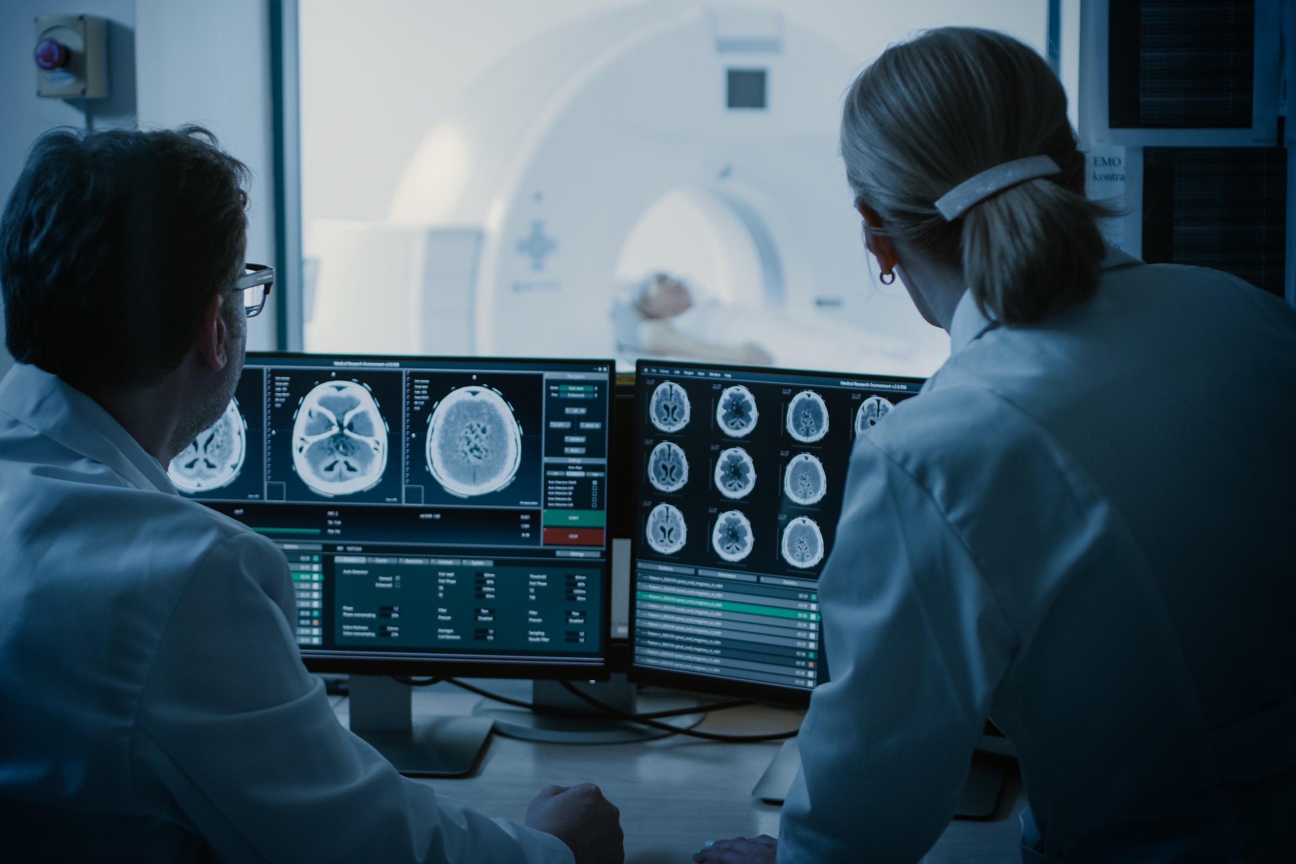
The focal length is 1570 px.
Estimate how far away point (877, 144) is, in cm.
116.1
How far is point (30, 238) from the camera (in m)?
1.146
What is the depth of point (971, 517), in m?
1.066
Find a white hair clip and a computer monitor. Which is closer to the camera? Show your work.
White hair clip: at (993, 184), depth: about 111.5 cm
Computer monitor: at (425, 508), depth: about 150.4 cm
Depths: 111.5 < 150.4
Closer to the camera: white hair clip
